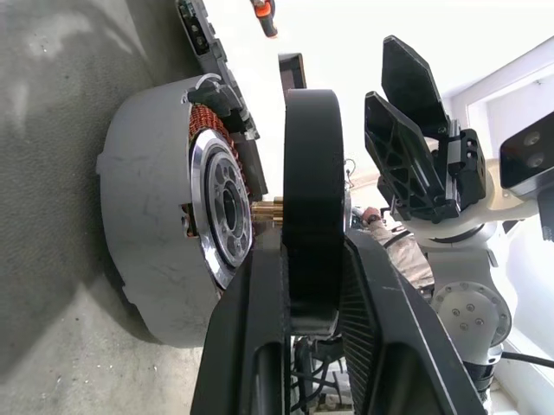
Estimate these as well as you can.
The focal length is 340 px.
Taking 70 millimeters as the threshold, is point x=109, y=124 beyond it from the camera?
Yes
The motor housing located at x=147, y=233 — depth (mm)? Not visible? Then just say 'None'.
95 millimeters
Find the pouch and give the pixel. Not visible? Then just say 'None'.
None
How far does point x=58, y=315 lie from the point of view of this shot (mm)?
81 millimeters
